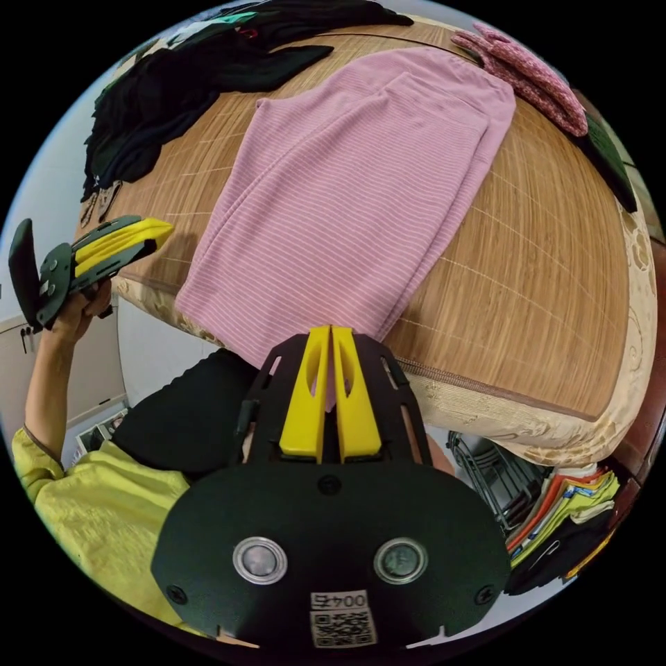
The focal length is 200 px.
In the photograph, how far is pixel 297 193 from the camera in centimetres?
20.3

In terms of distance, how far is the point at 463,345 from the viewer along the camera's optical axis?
0.220 m

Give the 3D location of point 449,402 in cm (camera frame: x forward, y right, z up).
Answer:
(23.9, 17.0, -9.3)

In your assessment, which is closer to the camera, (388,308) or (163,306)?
(388,308)

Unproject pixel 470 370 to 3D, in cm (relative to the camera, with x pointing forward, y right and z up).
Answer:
(22.4, 19.1, -4.5)

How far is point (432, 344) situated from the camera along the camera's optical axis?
227 millimetres

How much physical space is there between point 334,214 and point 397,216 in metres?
0.073

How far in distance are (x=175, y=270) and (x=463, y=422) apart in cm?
56.4

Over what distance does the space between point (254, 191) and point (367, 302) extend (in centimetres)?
20.7

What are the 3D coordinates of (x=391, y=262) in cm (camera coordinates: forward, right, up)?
(19.8, 6.6, 8.2)

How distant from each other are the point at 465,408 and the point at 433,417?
51 millimetres

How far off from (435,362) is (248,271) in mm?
269

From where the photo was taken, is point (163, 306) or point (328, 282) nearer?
point (328, 282)

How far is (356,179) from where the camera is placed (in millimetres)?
192

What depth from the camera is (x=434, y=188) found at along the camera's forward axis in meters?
0.172

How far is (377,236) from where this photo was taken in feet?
0.651

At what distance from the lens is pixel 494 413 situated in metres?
0.228

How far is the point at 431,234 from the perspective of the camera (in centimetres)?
18.3

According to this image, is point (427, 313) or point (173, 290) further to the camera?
point (173, 290)

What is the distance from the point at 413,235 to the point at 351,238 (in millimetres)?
70

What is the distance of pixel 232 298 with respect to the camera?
236 millimetres
